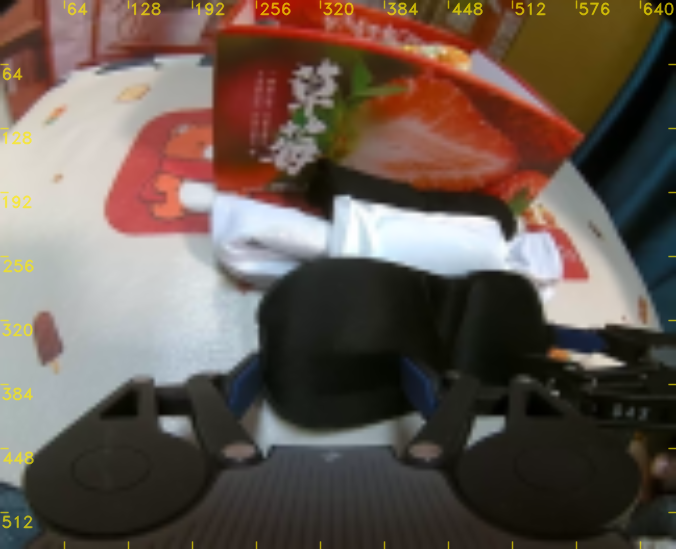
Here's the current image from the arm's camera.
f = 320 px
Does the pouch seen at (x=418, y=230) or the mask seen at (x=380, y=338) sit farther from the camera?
The pouch.
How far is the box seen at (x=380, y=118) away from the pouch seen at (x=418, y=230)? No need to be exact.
8 cm.
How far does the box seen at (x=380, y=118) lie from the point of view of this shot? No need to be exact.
18 cm.
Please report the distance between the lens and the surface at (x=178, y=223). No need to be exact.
20 cm.
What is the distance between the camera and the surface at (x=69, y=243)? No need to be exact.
16 cm.
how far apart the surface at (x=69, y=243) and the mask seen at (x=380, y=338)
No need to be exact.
22 cm.
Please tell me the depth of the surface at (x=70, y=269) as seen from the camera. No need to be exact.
16 cm.
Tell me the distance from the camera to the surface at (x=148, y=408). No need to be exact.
7 cm.
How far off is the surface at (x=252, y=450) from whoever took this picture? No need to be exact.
6 cm.
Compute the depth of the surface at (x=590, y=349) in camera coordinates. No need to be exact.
15 cm.
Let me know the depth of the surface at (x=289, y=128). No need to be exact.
18 cm.
